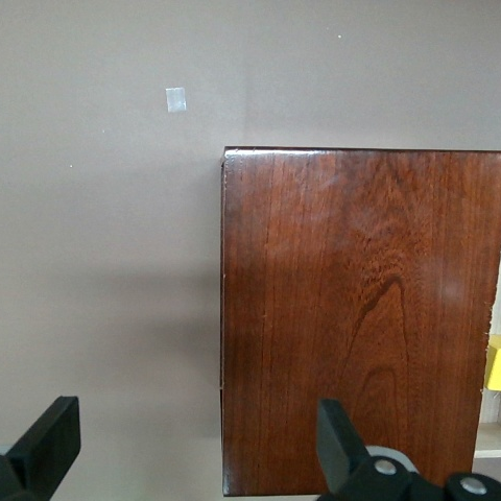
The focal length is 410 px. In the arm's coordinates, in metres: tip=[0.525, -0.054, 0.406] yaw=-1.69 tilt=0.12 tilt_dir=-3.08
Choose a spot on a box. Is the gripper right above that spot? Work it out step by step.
Box: pixel (357, 314)
Where the gripper would land: (210, 239)
Offset right in the image ≈ 0.138 m
Offset up in the image ≈ -0.039 m
Image right, in the arm's axes = (cos(yaw), sin(yaw)) = (cos(-1.69), sin(-1.69)) = (-0.119, -0.993)
Image up, in the arm's axes = (-sin(yaw), cos(yaw)) = (0.993, -0.119)
Move = offset right · image right + offset up · image up = 0.138 · (-0.119, -0.993) + (-0.039) · (0.993, -0.119) = (-0.055, -0.132) m
Goal = tip + move = (0.525, -0.054) + (-0.055, -0.132) = (0.470, -0.186) m
Distance to move = √((-0.055)² + (-0.132)²) = 0.143 m
Lined up (within 0.02 m)? 0.143 ≥ 0.02, so no
